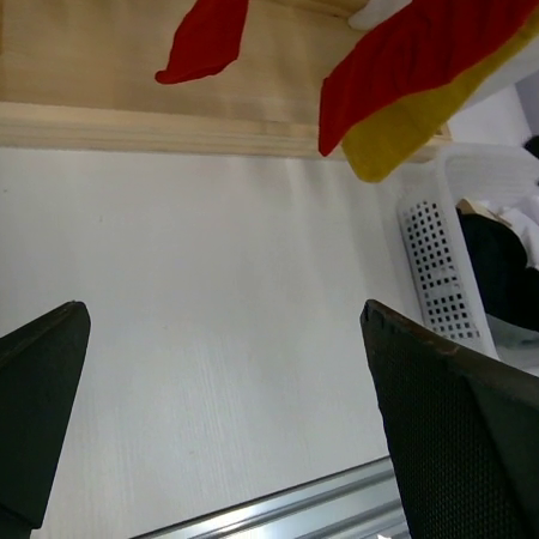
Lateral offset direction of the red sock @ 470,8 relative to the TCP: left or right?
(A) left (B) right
B
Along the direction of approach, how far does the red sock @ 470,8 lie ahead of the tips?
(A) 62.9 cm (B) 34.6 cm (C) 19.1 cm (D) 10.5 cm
C
